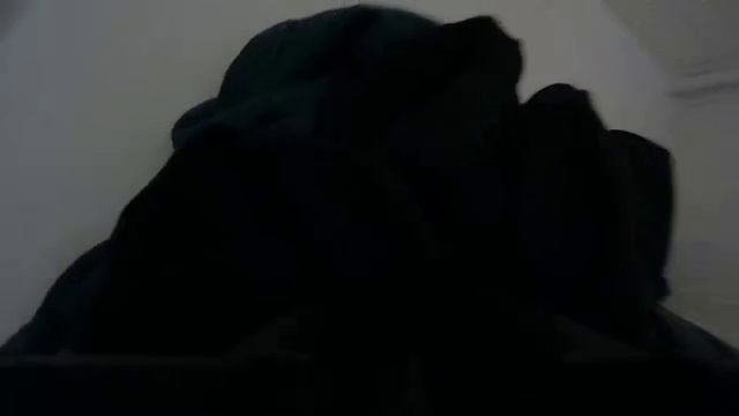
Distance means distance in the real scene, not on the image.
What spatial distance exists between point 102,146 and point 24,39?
0.140ft

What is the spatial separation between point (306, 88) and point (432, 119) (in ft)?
0.129

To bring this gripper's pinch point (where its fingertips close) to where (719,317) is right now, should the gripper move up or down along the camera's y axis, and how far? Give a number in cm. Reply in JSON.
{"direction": "down", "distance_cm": 2.4}

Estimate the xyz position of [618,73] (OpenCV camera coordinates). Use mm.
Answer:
(125, -70, 188)

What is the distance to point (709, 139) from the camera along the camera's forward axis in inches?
6.82

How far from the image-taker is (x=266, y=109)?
11.1cm

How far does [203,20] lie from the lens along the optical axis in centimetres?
14.5

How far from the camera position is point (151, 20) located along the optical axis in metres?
0.141

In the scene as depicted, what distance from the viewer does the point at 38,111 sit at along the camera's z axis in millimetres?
136

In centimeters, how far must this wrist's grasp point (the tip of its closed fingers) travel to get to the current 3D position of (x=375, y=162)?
3.5

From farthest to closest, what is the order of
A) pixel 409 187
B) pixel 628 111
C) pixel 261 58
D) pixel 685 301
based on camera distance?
1. pixel 628 111
2. pixel 685 301
3. pixel 261 58
4. pixel 409 187

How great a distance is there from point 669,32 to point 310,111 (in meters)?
0.182

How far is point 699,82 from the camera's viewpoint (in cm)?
18.5

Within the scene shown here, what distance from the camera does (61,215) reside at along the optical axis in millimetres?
142

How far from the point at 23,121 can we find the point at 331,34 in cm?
11.8

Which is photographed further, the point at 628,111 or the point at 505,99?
the point at 628,111

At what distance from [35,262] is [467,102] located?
0.169m

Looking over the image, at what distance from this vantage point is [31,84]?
0.442 ft

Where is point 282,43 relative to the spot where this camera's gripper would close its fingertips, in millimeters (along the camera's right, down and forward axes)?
(-40, -75, 15)

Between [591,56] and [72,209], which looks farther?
[591,56]

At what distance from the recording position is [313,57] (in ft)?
0.395

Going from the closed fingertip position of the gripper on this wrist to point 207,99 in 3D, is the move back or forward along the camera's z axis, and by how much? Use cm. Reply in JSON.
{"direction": "forward", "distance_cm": 3.2}

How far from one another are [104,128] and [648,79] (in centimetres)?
25.4

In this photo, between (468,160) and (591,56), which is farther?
(591,56)

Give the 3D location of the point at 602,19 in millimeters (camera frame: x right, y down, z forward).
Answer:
(113, -95, 182)

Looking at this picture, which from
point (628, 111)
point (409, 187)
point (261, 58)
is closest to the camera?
point (409, 187)

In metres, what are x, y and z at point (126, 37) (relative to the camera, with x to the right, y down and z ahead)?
(-0.093, -0.066, 0.139)
